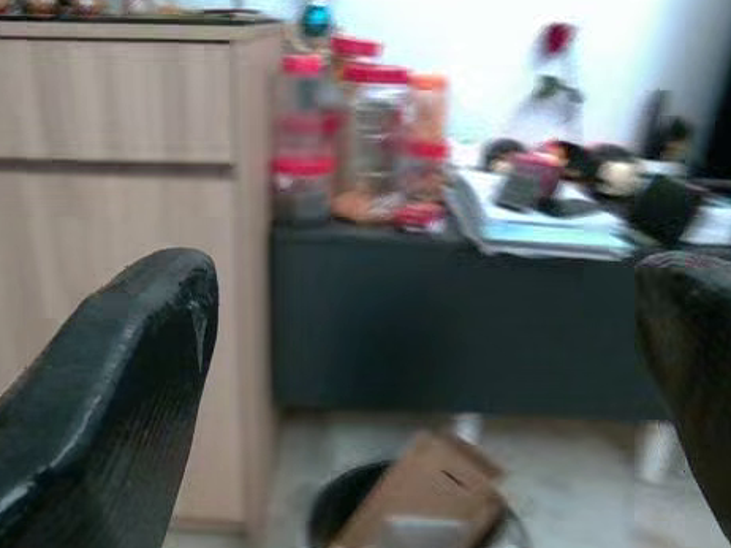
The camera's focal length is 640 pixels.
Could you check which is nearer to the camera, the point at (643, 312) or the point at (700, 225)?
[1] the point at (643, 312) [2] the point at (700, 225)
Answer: [1] the point at (643, 312)
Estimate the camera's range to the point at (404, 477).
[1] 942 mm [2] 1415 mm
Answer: [1] 942 mm
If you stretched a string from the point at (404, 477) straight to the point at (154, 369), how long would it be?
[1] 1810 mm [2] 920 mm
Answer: [2] 920 mm
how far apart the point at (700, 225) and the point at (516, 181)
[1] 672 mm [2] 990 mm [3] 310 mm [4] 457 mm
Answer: [3] 310 mm
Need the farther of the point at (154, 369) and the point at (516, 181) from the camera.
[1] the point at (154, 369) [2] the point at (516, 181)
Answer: [2] the point at (516, 181)
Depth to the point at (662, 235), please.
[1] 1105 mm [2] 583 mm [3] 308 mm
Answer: [1] 1105 mm
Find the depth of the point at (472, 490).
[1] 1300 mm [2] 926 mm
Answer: [2] 926 mm
